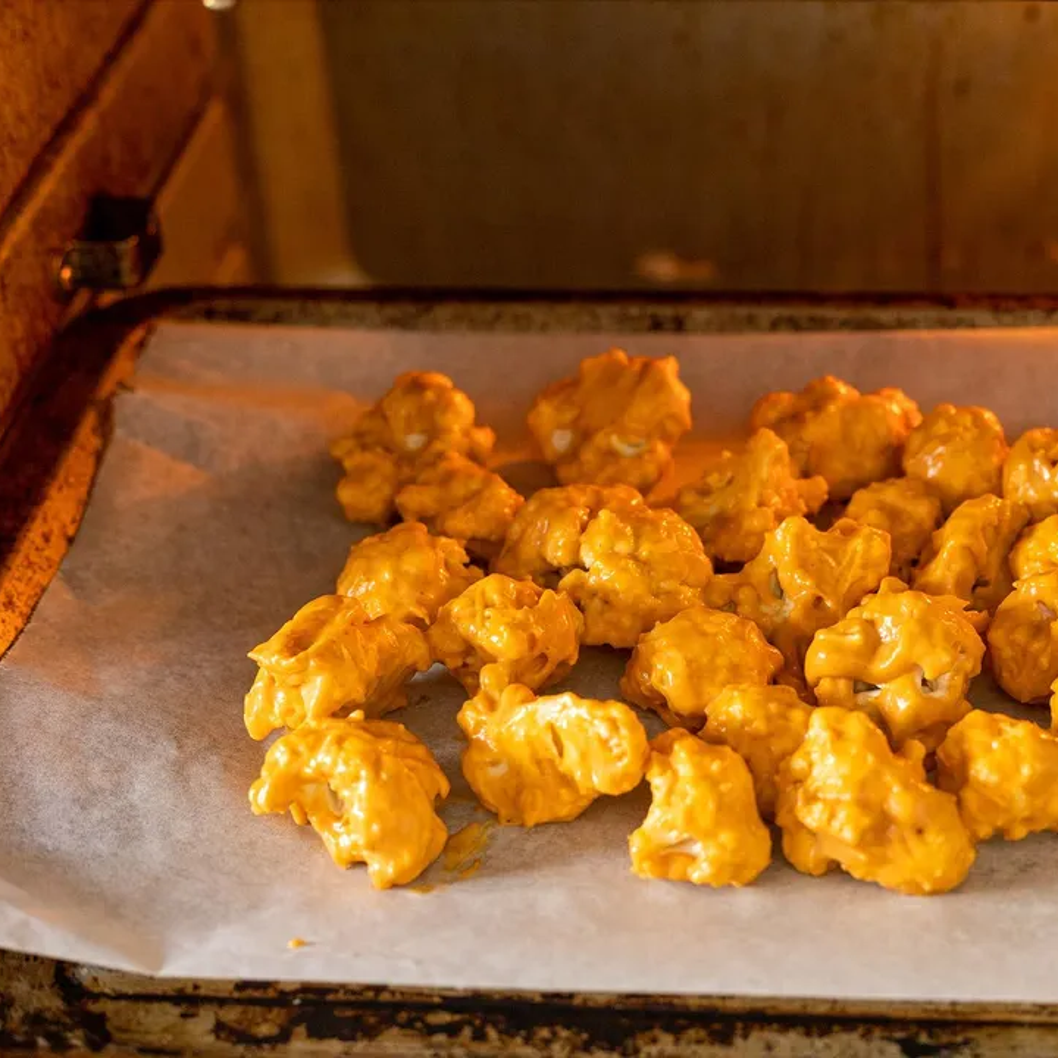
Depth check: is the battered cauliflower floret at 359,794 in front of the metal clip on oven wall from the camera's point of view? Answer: yes
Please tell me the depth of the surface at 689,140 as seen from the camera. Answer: ~101.8 cm
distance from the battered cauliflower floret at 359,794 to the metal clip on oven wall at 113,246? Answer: ~25.4 cm
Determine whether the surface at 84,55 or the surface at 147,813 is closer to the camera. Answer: the surface at 147,813
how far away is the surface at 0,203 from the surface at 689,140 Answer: ~30.2 cm
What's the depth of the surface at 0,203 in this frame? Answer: ~79.6 cm
